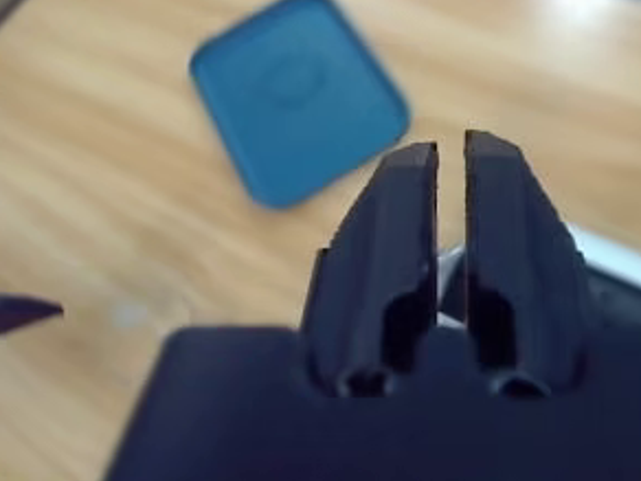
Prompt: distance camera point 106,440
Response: Around 23 in.

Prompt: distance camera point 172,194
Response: Around 26 in.

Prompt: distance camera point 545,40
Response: Around 23 in.

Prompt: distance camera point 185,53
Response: Around 29 in.

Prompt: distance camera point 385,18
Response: Around 26 in.

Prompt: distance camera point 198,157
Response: Around 26 in.

